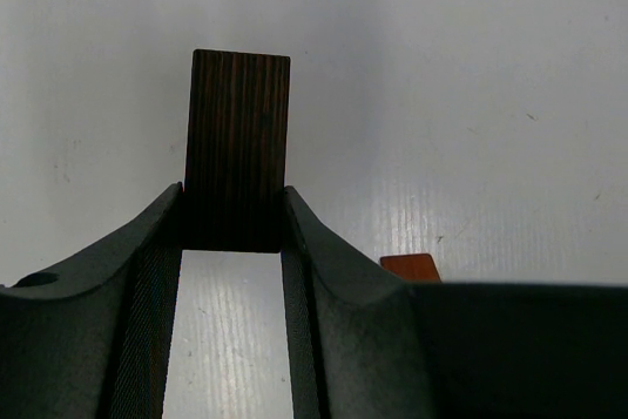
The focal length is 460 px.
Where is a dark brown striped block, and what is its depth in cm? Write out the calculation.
Position in the image: (235, 167)
Edges: (230, 250), (242, 53)
Apparent size = √((242 − 230)² + (250 − 53)²) = 197 px
Real size ≈ 5.9 cm
Distance = focal length × real size / apparent size = 460 × 5.9 / 197 = 13.8 cm
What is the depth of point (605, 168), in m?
0.261
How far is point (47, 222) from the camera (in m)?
0.271
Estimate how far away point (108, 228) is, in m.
0.270
